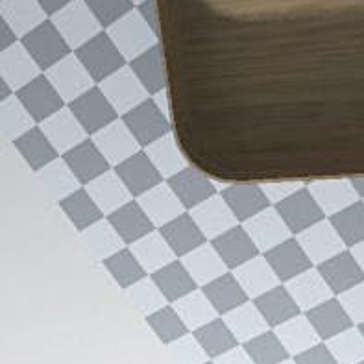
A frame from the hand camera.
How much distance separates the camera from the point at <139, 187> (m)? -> 0.486 metres
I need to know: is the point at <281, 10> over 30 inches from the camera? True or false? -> false
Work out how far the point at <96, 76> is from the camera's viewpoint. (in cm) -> 46.4 centimetres
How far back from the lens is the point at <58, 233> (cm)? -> 51.1 centimetres
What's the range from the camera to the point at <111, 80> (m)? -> 0.463 metres
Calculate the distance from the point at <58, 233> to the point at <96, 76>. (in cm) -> 11.4 centimetres
